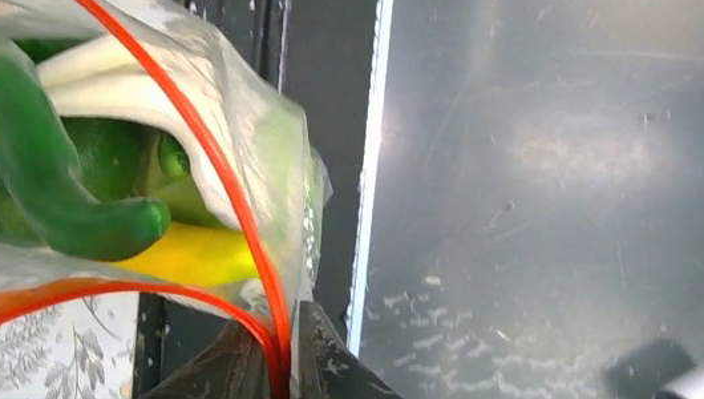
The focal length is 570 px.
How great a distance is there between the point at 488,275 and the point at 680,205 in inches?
6.52

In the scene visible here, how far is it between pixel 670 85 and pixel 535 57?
0.370 ft

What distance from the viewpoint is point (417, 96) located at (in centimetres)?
38.9

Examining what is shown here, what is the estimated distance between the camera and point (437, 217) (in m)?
0.398

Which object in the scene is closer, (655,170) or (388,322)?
(388,322)

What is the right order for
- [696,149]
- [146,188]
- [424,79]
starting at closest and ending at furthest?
[146,188] → [424,79] → [696,149]

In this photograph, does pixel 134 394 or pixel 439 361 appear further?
pixel 439 361

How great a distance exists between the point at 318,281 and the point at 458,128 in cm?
14.1

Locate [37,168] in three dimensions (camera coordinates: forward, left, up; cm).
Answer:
(13.0, 7.6, 0.8)

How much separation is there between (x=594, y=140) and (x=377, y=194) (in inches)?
6.61

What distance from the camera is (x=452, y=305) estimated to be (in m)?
0.404

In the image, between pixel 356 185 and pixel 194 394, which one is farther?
pixel 356 185

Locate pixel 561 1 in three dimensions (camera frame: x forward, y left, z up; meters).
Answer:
(0.418, -0.143, 0.136)

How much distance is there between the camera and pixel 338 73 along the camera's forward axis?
0.371 metres

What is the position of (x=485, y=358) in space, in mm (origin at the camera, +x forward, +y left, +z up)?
(414, -94, -114)

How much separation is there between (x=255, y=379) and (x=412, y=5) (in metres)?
0.342

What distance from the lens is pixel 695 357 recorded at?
46.6cm

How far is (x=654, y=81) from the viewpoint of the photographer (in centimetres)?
44.4

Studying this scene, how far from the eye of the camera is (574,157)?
426 millimetres

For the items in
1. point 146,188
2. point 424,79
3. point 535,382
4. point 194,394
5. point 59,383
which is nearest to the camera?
point 194,394

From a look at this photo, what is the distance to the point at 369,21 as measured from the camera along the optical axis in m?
0.376

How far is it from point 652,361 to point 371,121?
0.949 feet

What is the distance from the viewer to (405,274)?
0.392m
